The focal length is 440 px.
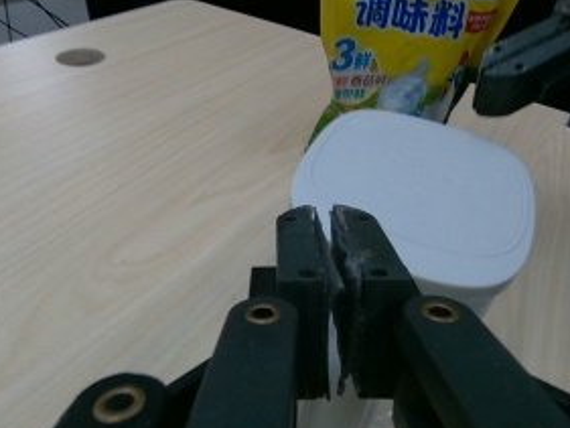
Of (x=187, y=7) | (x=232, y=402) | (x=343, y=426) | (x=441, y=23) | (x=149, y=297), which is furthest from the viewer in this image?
(x=187, y=7)

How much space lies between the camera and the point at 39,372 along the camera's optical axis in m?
0.20

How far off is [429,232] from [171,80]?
38.6 centimetres

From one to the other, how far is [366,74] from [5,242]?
0.24m

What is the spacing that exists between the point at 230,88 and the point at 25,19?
1.52 meters

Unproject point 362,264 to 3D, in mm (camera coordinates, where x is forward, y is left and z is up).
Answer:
(80, -14, -9)

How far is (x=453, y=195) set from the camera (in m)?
0.13

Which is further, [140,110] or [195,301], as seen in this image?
[140,110]

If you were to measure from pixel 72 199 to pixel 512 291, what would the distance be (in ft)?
0.93

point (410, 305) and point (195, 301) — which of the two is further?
point (195, 301)

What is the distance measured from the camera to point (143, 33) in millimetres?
527

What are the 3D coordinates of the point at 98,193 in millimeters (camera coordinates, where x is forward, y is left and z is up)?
(297, 126, 14)

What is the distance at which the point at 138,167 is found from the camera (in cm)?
32.3

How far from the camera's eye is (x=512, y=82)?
0.16 metres

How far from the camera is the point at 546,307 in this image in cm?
25.7

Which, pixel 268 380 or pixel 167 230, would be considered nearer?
pixel 268 380

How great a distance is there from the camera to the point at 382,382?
0.08 metres

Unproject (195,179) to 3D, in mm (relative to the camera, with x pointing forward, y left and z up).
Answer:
(319, 64, 25)

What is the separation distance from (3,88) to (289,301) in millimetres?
426

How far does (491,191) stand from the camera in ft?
0.43

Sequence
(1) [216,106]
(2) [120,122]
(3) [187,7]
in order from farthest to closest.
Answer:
1. (3) [187,7]
2. (1) [216,106]
3. (2) [120,122]

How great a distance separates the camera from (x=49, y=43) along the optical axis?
47.9 cm

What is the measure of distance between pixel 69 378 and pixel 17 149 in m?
0.20
